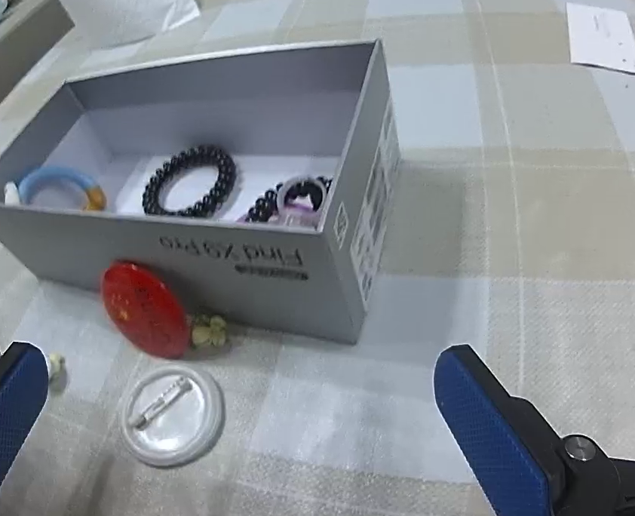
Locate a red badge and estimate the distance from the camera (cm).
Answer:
(145, 308), 16.2 cm

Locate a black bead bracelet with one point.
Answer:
(189,183)

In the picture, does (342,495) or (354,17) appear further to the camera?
(354,17)

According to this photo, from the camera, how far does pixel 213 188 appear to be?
220 mm

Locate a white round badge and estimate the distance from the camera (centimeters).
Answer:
(172, 415), 15.9 centimeters

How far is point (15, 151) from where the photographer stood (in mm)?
197

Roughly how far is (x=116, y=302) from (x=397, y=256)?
0.112 metres

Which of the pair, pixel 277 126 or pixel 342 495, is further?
pixel 277 126

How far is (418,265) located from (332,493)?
0.296 feet

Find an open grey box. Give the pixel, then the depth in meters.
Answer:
(200,251), 0.138 meters

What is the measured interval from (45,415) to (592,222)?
24.4cm

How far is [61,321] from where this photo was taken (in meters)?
0.199

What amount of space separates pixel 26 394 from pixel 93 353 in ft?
0.330

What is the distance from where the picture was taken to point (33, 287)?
0.715ft

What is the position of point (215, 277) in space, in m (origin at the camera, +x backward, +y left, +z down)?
(-0.148, 0.033, 0.006)

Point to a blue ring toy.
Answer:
(65, 191)

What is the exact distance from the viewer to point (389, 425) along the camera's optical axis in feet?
0.475

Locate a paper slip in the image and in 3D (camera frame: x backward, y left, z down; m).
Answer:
(604,40), at (-0.236, -0.193, -0.131)

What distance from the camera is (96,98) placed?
226 mm

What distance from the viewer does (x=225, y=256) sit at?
13.6 cm

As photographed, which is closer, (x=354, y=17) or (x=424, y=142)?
(x=424, y=142)

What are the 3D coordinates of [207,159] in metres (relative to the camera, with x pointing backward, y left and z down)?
(-0.236, 0.057, -0.052)

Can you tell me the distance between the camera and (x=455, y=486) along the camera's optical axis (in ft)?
0.419
